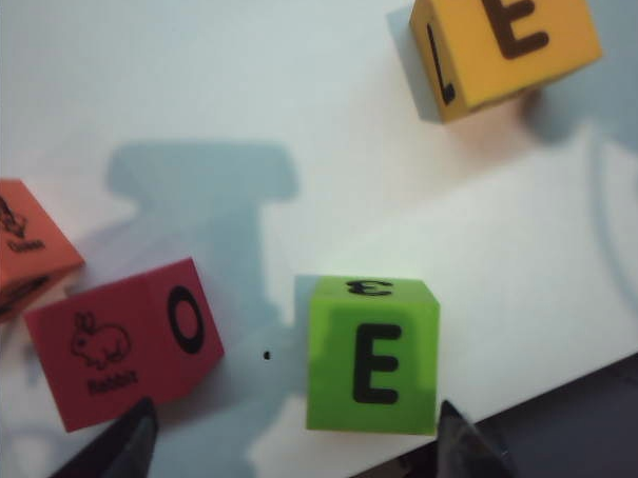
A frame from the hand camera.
From the camera's view, is it untrue that the green block at (372, 325) is not to the right of the cube at (134, 338)? Answer: yes
To get the cube at (134, 338) centred in the shot as soon as possible, should the camera turn left or right? Answer: left
Suppose the green block at (372, 325) gets towed away from the E-topped yellow block at (497, 35). Which side of the green block at (372, 325) is at the back, right or left? Answer: right
With scissors working up from the picture's bottom, which of the green block at (372, 325) or the E-topped yellow block at (497, 35) do they reach first? Answer: the green block
